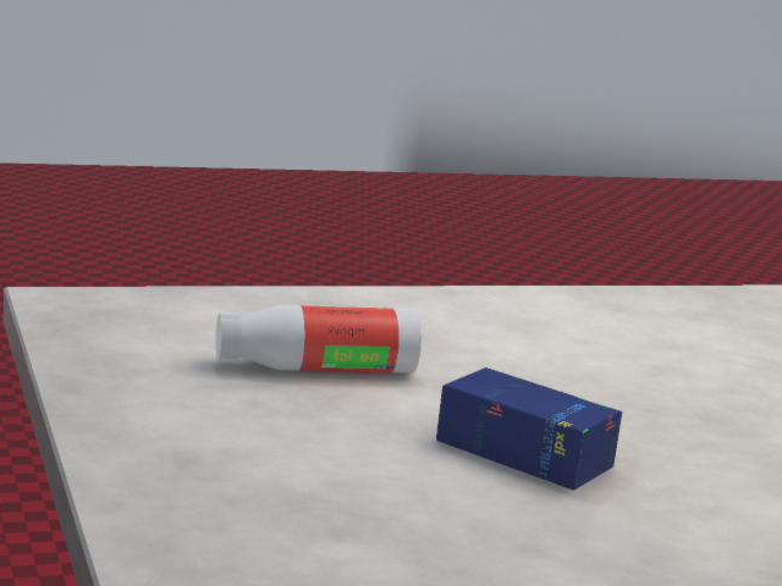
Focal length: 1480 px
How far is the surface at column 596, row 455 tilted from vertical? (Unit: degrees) 0°
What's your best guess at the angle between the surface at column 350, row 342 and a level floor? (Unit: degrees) 76°
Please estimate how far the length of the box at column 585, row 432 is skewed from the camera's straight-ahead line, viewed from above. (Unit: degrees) 57°
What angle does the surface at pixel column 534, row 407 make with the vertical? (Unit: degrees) 90°
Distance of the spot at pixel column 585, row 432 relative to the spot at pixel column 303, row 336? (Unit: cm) 21.1cm
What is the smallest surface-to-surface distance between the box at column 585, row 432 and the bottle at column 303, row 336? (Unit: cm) 6.9cm
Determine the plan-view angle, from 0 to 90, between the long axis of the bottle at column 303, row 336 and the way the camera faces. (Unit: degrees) 75°
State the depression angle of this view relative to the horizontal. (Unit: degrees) 17°
